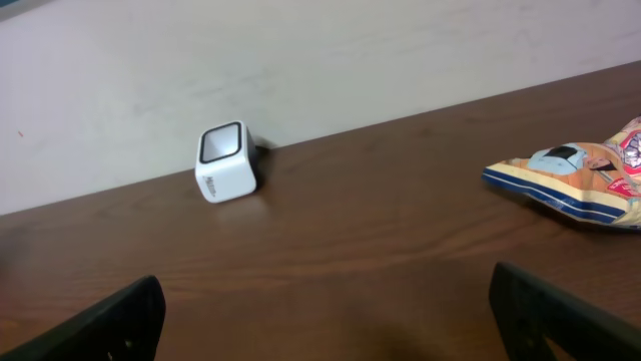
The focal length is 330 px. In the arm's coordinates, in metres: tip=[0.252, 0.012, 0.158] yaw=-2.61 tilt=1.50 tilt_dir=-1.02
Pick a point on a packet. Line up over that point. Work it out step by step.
Packet: pixel (579, 176)
Going straight down, the gripper lands: below the picture
Offset right in the picture ≈ 0.195 m
Offset up in the picture ≈ 0.172 m
Picture right, in the arm's axes = (cos(yaw), sin(yaw)) = (cos(-2.61), sin(-2.61)) = (-0.862, -0.507)
Picture up, in the arm's axes = (-sin(yaw), cos(yaw)) = (0.507, -0.862)
Move = offset right * picture right + offset up * picture up = 0.195 * (-0.862, -0.507) + 0.172 * (0.507, -0.862) = (-0.081, -0.247) m
Target = tip + move = (0.252, 0.012) + (-0.081, -0.247) = (0.171, -0.235) m
Length of the move = sqrt((-0.081)^2 + (-0.247)^2) = 0.260 m
Lined up before moving (within 0.02 m)? 0.260 >= 0.02, so no
